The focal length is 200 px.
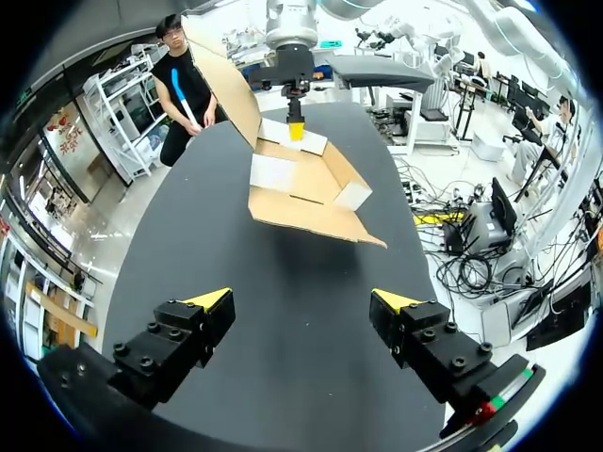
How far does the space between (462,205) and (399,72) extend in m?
1.04

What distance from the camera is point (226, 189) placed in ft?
1.41

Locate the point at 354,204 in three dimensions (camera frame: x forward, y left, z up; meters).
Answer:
(0.251, -0.067, 0.021)

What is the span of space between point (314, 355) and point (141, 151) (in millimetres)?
3214

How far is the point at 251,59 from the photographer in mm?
3151

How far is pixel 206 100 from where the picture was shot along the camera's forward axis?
1.05m

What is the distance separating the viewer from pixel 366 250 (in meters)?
0.29

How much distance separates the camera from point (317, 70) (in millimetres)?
3363

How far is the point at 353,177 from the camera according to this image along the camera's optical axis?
0.923 ft

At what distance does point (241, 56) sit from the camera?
3.14 meters

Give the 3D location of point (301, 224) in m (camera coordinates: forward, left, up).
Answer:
(0.188, 0.001, -0.003)

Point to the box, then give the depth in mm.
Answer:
(304,193), 240 mm

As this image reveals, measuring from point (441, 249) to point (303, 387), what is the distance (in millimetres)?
1042

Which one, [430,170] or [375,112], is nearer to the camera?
[430,170]

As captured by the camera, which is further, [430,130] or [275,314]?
[430,130]

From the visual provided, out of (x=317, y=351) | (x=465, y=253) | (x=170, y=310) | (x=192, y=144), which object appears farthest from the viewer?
(x=465, y=253)

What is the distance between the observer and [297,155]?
0.34 meters

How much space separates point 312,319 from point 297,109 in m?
0.34
